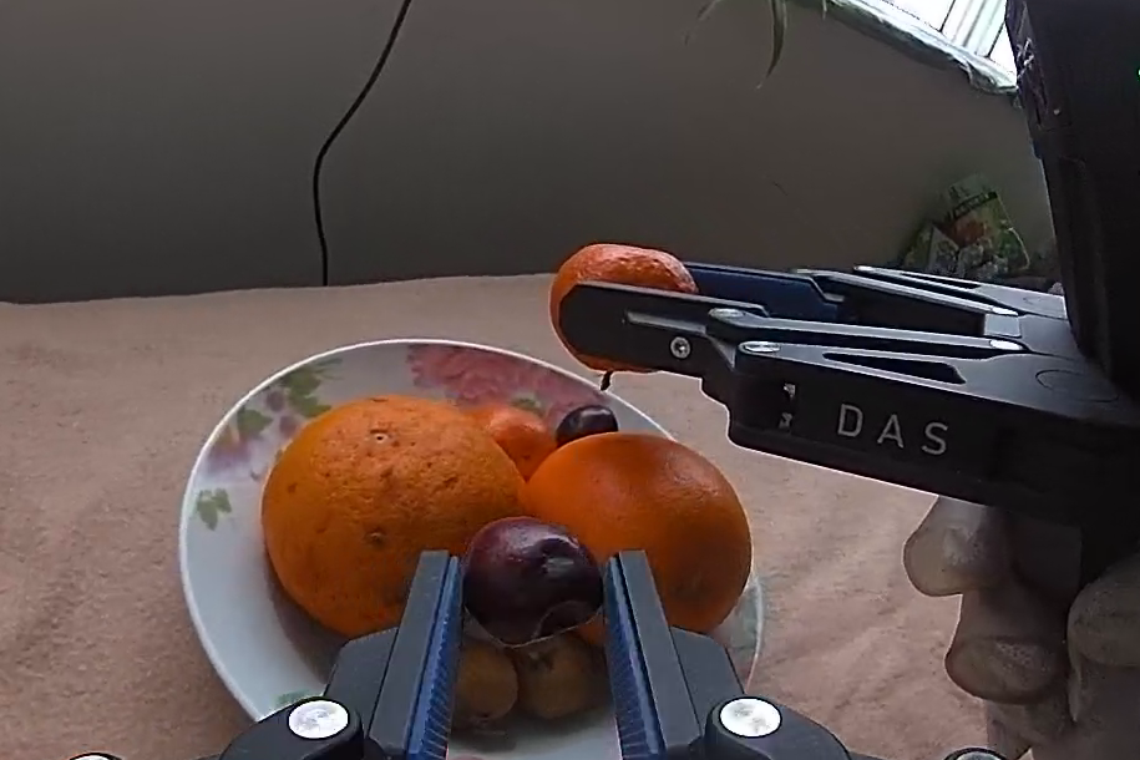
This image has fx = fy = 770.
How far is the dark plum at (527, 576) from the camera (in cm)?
12.9
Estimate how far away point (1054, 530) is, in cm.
14.3
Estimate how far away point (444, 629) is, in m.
0.099
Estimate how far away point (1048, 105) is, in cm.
11.0
